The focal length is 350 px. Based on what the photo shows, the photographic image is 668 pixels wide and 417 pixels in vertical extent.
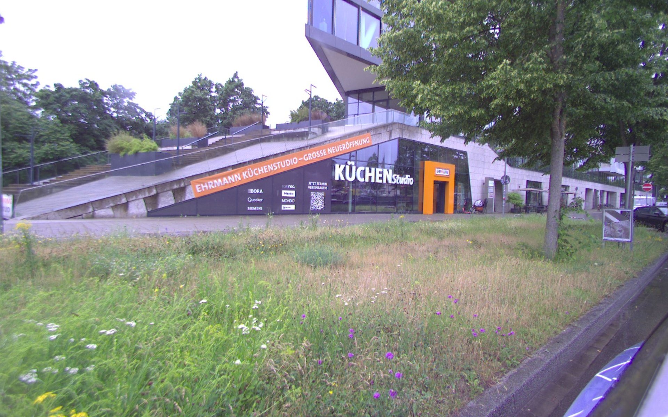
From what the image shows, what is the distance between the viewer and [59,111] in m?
33.7

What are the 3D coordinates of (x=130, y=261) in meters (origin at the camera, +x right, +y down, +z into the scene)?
(-2.70, 0.74, 4.68)

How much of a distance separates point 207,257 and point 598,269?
7131 millimetres

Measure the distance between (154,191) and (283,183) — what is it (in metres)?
6.47

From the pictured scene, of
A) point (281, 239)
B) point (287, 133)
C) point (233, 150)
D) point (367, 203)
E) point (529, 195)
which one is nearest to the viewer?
point (281, 239)

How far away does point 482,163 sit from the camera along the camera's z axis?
109 feet

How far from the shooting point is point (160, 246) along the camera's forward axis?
6042 millimetres

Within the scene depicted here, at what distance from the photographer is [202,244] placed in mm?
6521

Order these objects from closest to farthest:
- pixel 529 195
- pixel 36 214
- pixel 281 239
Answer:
pixel 281 239 → pixel 36 214 → pixel 529 195

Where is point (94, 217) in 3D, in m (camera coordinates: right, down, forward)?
(-9.46, 0.48, 13.89)

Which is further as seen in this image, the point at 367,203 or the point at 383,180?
the point at 367,203

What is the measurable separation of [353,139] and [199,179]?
9.94 metres

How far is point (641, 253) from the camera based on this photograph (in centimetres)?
875

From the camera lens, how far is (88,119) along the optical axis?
116ft

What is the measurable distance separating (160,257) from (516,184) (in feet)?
135

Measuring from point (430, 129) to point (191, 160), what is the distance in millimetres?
14316

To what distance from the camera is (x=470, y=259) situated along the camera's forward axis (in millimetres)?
6495

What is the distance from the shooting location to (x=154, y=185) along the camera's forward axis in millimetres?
15154

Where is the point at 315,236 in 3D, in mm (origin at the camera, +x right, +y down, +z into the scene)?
(-374, 781, 8830)

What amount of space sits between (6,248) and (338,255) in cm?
543

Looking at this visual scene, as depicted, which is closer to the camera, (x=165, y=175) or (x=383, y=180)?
(x=165, y=175)

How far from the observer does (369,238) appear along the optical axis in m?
9.45

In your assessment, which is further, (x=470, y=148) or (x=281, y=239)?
(x=470, y=148)
